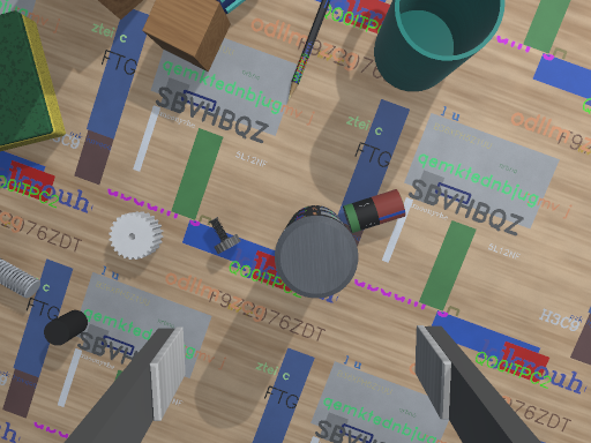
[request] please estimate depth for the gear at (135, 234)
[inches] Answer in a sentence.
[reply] Looking through the camera, the gear at (135, 234) is about 15.1 inches away.
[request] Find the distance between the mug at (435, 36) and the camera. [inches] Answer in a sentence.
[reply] In camera coordinates, the mug at (435, 36) has a depth of 14.7 inches.
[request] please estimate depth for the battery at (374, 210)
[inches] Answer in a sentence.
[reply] The range from the camera to the battery at (374, 210) is 14.5 inches.
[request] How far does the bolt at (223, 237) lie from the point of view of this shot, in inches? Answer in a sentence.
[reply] In this image, the depth of the bolt at (223, 237) is roughly 15.2 inches.
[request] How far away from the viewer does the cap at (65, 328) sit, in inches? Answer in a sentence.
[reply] By my estimate, the cap at (65, 328) is 15.1 inches from the camera.
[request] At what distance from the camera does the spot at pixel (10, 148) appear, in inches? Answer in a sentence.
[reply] Relative to the camera, the spot at pixel (10, 148) sits at a depth of 15.7 inches.
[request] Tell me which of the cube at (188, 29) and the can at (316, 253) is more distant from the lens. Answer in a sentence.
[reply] Comparing how far the cube at (188, 29) and the can at (316, 253) are from the camera, the farther is the cube.
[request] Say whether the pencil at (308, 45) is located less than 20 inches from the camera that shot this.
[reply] Yes.
